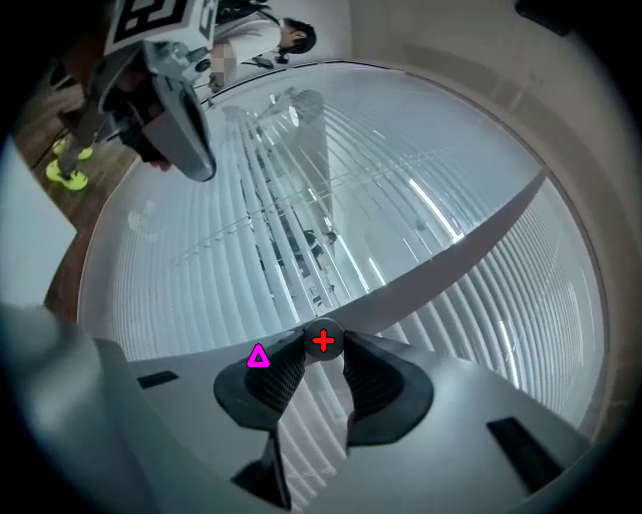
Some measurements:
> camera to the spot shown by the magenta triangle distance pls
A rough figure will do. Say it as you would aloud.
seven centimetres
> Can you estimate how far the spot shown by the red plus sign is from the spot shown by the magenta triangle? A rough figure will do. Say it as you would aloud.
five centimetres
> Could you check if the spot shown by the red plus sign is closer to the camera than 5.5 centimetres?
no
